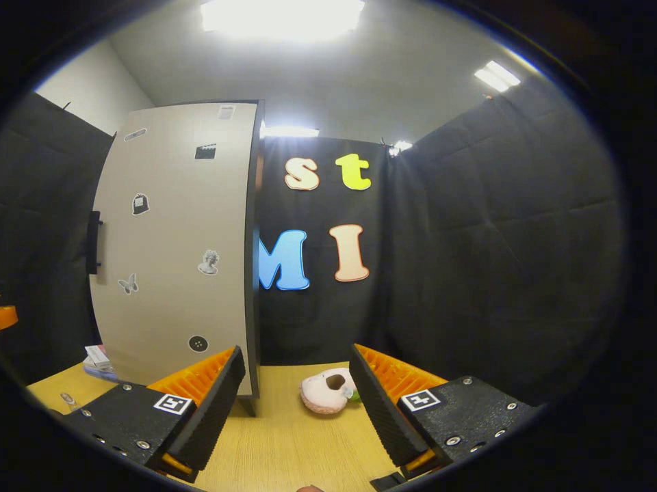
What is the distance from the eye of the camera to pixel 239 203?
374 mm

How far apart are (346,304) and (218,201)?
2.543ft

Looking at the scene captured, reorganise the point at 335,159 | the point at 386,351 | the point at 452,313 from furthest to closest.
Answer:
1. the point at 335,159
2. the point at 386,351
3. the point at 452,313

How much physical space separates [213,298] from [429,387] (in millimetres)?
363

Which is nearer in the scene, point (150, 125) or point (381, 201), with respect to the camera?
point (150, 125)

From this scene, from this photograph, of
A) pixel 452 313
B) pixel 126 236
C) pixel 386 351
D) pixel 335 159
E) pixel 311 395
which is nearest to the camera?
pixel 126 236

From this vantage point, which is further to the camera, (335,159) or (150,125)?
(335,159)

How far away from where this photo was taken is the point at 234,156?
0.367 m

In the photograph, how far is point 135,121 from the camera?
0.739 feet

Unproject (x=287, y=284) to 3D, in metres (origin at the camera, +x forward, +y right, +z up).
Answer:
(0.918, -0.174, -0.190)

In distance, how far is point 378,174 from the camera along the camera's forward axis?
1.175m

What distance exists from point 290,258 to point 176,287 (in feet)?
2.157

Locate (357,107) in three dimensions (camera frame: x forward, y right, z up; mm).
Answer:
(1584, 322, 1403)

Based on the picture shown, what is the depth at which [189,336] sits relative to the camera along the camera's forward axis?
0.989 ft

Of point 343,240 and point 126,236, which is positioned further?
point 343,240

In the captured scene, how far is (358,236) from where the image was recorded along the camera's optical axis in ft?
3.438

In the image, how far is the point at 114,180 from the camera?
22.1cm

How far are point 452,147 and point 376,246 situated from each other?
26.09 inches

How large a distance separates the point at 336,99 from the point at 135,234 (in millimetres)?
1965

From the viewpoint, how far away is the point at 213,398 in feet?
0.226

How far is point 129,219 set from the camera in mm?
246

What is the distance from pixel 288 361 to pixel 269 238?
642 mm

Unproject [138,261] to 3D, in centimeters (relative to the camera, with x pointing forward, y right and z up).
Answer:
(25.7, -30.8, -2.7)
